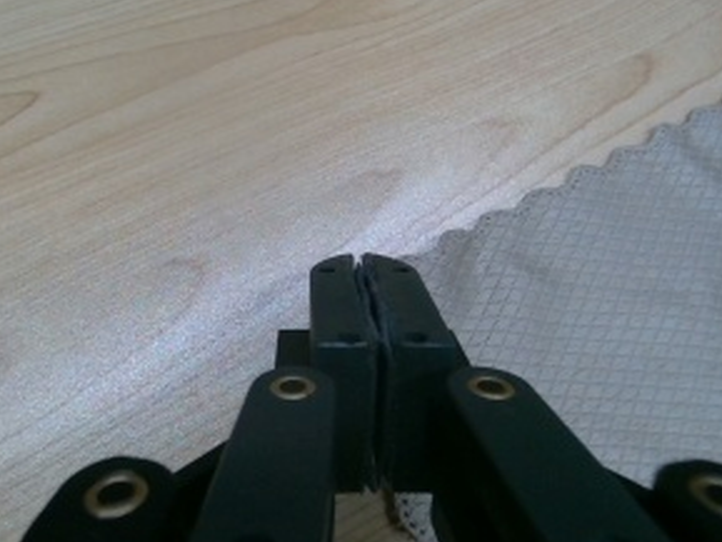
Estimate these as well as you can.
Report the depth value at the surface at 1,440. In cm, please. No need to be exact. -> Approx. 9 centimetres
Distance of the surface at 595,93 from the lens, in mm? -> Approx. 149 millimetres
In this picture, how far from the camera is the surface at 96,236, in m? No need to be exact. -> Approx. 0.11 metres
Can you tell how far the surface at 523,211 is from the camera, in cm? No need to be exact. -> Approx. 13 centimetres
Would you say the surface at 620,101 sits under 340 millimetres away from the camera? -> Yes
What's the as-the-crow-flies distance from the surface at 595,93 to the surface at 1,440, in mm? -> Approx. 161 millimetres
